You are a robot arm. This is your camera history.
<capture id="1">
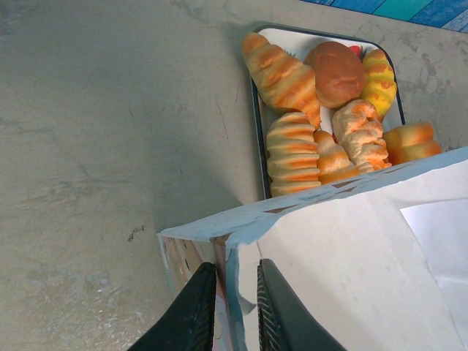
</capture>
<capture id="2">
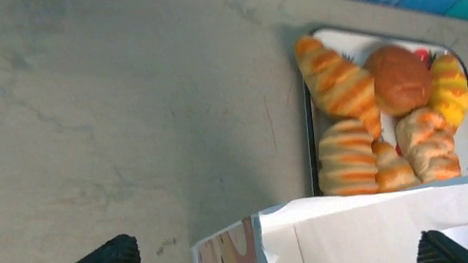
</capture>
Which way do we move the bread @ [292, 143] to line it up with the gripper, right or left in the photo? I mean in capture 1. Left.
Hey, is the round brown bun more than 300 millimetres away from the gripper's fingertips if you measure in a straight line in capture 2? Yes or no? Yes.
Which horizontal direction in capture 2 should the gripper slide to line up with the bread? Right.
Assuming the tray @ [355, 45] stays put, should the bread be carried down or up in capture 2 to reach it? Up.
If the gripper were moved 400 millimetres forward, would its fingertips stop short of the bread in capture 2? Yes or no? No.
